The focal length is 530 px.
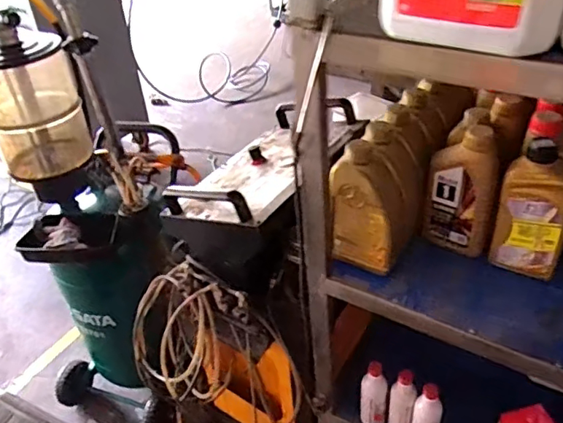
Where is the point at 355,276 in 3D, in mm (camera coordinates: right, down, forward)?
(125, 109, 897)

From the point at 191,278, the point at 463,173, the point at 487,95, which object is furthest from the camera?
the point at 191,278

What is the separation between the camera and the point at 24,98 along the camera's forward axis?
1299 millimetres

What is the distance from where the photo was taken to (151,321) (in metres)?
1.29

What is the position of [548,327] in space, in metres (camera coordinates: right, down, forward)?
(0.383, 0.167, 0.762)

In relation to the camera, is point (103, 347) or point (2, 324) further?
point (2, 324)

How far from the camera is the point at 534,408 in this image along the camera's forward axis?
1.07 metres

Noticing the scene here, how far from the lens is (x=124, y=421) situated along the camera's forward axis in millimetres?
1749

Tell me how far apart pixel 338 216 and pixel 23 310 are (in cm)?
162.4

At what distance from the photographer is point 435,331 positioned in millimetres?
837

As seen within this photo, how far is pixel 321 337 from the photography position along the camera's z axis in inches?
39.54

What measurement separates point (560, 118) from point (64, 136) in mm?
1149

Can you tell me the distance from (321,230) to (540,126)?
0.37 m

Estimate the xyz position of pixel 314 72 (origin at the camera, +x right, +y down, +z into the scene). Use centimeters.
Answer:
(4.2, -17.5, 66.7)

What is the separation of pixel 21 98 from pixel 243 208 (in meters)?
0.71

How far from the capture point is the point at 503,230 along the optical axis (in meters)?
0.85

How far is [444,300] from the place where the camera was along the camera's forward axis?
2.715ft

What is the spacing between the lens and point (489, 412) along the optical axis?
109.9cm

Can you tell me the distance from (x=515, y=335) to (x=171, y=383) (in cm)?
78.6

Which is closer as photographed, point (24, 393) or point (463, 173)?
point (463, 173)

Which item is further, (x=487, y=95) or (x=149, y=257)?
(x=149, y=257)

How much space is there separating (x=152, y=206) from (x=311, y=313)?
1.833 feet

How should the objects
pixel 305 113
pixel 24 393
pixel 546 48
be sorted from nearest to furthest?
1. pixel 546 48
2. pixel 305 113
3. pixel 24 393
